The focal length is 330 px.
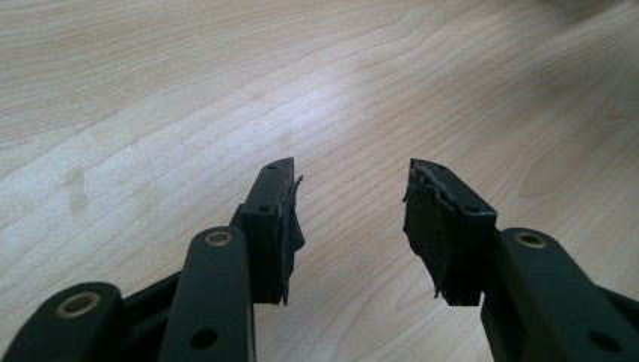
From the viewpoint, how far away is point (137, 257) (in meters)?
0.117

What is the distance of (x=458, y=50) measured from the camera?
20.4 cm

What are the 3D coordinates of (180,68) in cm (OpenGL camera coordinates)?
(-5.9, 4.7, -13.8)

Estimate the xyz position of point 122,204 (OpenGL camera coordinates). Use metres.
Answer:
(-0.072, -0.009, -0.119)

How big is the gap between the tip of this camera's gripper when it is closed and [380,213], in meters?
0.048

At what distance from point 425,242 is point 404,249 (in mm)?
66

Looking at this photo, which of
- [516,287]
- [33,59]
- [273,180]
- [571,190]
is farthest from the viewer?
[571,190]

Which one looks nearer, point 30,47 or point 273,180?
point 273,180

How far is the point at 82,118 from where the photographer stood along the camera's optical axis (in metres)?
0.120

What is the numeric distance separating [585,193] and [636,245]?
55 millimetres

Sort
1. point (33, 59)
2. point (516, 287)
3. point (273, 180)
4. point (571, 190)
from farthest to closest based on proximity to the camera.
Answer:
point (571, 190) → point (33, 59) → point (273, 180) → point (516, 287)

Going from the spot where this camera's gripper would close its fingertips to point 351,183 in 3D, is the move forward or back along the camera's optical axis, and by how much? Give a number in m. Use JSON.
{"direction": "forward", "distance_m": 0.042}

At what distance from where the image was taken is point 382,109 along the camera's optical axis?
0.171 m

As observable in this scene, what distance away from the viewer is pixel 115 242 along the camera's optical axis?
0.378 feet

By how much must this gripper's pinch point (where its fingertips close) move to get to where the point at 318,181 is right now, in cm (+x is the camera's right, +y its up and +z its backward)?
(-1.0, 0.6, -3.6)

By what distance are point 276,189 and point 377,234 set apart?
8.1 cm

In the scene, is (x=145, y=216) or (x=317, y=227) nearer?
(x=145, y=216)

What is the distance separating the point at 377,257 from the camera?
15.0 cm

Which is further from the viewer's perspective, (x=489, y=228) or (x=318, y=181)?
(x=318, y=181)

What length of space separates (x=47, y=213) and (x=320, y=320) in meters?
0.107

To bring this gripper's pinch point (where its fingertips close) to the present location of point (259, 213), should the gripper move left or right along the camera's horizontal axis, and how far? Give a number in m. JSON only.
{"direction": "left", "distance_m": 0.024}

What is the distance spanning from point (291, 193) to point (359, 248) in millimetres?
67

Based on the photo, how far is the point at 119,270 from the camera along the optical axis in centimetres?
11.4

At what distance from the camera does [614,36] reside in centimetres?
27.9

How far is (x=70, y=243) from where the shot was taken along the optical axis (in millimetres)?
111

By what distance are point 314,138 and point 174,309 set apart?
4.32 inches

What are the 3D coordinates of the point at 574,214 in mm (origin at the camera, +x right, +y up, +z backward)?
(164, -22, -207)
